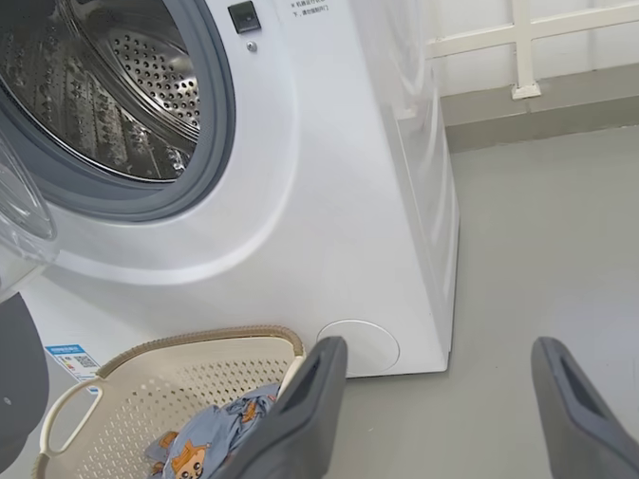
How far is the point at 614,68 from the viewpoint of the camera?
3.674ft

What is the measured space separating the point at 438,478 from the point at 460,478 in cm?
2.4

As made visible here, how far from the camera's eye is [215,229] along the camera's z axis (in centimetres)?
55.5

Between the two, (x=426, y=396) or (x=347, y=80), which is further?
(x=426, y=396)

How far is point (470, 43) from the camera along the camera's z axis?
1.080 meters

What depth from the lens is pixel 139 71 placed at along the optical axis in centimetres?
79.0

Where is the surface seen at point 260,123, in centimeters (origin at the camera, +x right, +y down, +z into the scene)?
(-5.2, -10.5, 46.3)

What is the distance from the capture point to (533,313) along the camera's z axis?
63.2 centimetres

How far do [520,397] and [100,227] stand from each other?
529mm

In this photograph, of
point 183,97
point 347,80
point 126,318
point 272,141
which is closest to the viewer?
point 347,80

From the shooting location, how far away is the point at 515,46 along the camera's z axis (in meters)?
1.069

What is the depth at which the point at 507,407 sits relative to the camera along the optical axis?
1.714 ft

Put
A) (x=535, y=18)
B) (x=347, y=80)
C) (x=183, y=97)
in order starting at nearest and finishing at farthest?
(x=347, y=80) → (x=183, y=97) → (x=535, y=18)

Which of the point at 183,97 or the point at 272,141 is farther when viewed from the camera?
the point at 183,97

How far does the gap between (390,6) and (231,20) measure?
168 millimetres

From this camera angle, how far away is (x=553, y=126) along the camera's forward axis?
105.5cm

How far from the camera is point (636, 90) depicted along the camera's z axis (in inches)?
38.80

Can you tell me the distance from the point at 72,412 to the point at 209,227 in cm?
27.0

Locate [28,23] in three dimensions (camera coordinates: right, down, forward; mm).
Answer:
(-361, -273, 694)

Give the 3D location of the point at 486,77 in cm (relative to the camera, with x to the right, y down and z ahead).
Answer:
(42.0, -41.6, 117.8)

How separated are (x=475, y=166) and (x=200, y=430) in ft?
2.688

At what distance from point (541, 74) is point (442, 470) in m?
1.066

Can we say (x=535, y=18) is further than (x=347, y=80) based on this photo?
Yes
